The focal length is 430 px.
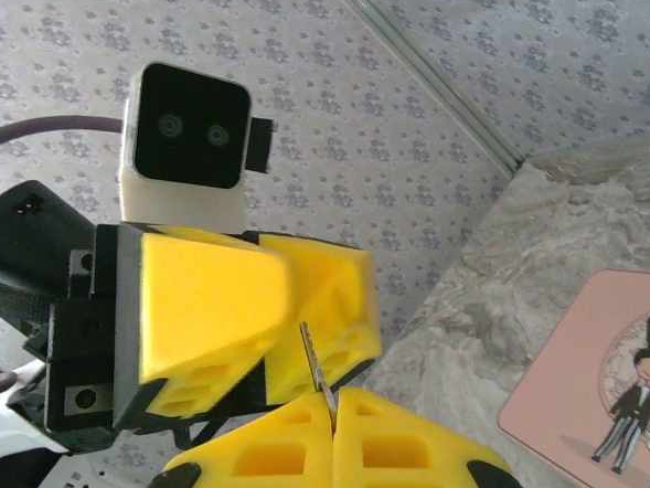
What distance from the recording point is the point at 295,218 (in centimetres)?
78.7

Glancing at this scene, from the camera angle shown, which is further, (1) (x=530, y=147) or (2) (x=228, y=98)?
(1) (x=530, y=147)

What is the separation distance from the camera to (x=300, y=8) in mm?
782

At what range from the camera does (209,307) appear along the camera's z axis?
0.09 m

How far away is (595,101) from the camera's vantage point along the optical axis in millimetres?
656

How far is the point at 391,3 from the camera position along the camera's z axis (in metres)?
0.78

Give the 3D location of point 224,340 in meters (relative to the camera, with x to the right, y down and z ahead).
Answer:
(-0.020, 0.020, 0.088)

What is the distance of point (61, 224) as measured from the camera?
8.09 inches

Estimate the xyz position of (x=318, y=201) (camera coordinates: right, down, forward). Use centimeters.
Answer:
(-1.2, -7.8, 79.9)

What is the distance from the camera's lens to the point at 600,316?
357 mm

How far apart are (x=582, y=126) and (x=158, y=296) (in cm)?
80.2

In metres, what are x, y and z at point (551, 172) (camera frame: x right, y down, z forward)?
(0.389, -0.122, 0.735)

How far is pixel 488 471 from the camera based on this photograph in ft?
0.20

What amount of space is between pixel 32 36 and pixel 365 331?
2.652ft

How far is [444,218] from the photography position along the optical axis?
873 millimetres

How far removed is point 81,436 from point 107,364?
0.13m

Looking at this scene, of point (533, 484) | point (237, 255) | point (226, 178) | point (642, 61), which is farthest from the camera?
point (642, 61)

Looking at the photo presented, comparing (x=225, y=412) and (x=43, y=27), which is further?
(x=43, y=27)

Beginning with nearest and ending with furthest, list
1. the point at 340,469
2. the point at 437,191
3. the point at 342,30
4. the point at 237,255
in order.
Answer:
1. the point at 340,469
2. the point at 237,255
3. the point at 342,30
4. the point at 437,191

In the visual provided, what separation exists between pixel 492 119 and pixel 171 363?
0.89m

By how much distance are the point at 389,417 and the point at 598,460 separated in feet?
0.96

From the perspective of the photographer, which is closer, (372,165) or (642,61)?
(642,61)

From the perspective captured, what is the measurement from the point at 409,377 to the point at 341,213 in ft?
1.05
